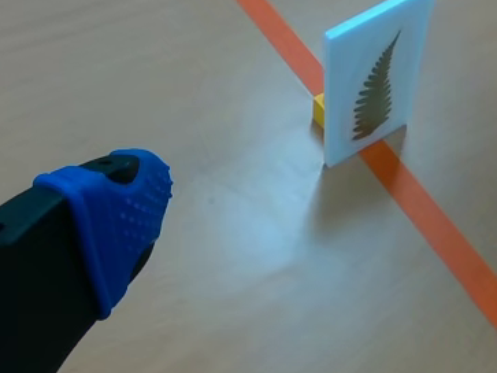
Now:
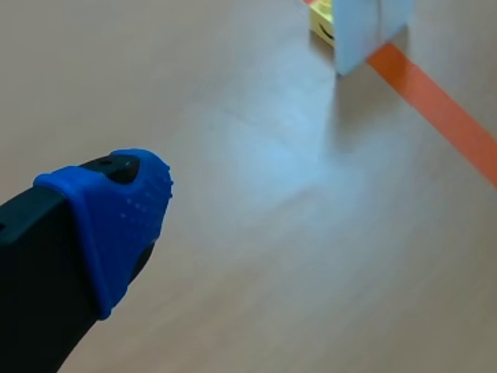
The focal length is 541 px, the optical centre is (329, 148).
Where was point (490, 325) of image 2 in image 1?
out of view
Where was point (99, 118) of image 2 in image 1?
hidden
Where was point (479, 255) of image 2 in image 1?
[441, 351]
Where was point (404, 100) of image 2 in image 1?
[391, 197]
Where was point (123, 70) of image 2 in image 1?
[136, 134]
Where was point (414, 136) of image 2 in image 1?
[394, 230]
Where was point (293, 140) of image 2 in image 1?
[283, 220]
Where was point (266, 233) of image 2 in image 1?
[246, 305]
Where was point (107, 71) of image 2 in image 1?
[121, 133]
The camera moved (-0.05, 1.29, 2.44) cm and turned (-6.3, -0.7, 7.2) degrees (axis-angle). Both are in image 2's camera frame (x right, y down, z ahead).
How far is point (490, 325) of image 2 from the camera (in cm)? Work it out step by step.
In image 1: out of view, so can't triangulate
Depth by eye ≈ 23.0 cm
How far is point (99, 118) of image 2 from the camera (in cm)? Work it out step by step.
In image 1: hidden, so can't triangulate
Depth by eye ≈ 27.2 cm
